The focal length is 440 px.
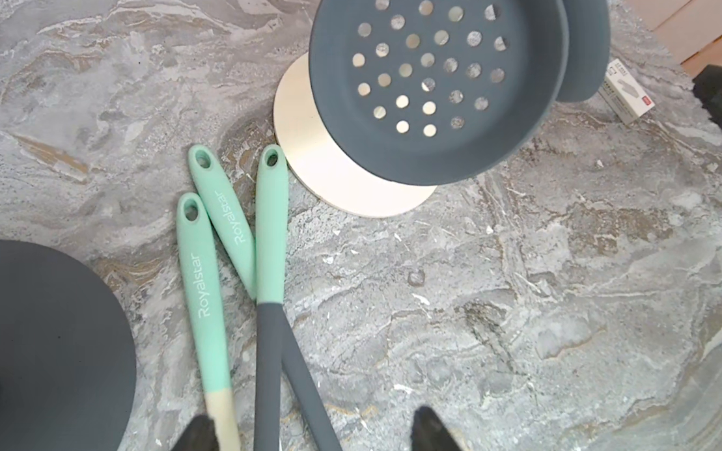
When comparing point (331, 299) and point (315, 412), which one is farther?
point (331, 299)

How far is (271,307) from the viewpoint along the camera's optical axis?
238 millimetres

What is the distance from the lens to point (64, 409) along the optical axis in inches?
8.41

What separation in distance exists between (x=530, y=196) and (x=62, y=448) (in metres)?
0.344

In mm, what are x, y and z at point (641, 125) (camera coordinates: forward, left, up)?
(442, -265, 92)

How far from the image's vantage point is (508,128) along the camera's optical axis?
197 mm

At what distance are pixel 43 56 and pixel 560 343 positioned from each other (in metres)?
0.397

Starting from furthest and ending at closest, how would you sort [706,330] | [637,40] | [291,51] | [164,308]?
1. [637,40]
2. [706,330]
3. [291,51]
4. [164,308]

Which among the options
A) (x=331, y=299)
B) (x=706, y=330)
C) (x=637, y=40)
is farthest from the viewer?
(x=637, y=40)

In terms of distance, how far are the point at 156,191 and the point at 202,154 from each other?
36mm

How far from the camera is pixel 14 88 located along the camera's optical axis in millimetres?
247

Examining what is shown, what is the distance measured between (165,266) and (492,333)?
218 millimetres

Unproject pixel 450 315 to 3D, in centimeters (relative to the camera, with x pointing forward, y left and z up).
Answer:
(30.9, -5.8, -5.5)

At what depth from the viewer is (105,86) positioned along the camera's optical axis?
0.880 ft

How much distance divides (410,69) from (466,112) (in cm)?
3.2

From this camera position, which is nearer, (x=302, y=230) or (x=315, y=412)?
(x=315, y=412)

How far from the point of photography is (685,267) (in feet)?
1.316

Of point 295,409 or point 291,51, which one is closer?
point 295,409

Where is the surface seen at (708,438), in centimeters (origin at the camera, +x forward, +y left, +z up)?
(35.3, -24.4, -13.9)

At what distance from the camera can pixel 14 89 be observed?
9.73 inches

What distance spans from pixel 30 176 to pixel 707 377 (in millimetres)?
490

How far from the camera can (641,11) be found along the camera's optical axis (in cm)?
55.5

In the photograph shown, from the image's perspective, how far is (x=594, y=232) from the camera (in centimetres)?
37.7
